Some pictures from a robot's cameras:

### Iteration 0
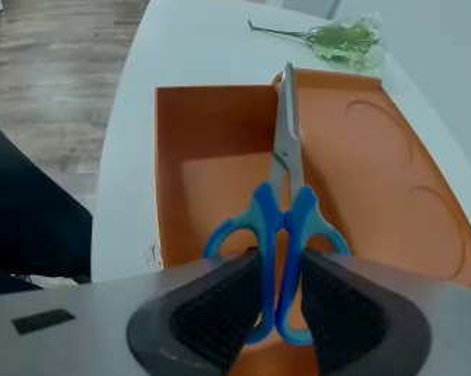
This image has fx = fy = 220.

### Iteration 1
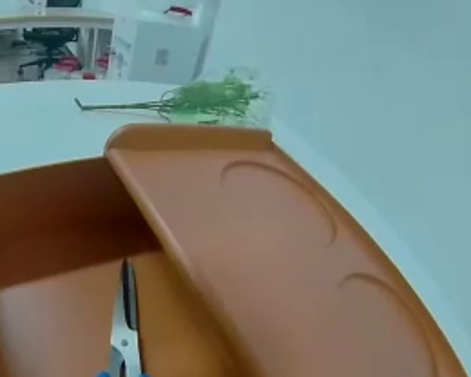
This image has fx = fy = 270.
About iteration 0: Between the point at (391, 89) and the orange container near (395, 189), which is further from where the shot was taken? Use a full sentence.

Of the orange container near (395, 189) and the point at (391, 89), the camera is farther from the point at (391, 89).

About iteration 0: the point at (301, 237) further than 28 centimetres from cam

no

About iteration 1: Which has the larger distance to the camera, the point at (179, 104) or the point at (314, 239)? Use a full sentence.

Between the point at (179, 104) and the point at (314, 239), the one lying at greater depth is the point at (179, 104).

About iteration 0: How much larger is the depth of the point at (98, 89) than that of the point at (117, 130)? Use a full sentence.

The point at (98, 89) sits deeper in the scene than the point at (117, 130), by 93.6 centimetres.

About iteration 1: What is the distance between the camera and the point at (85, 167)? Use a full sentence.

The depth at the point at (85, 167) is 15.4 centimetres.

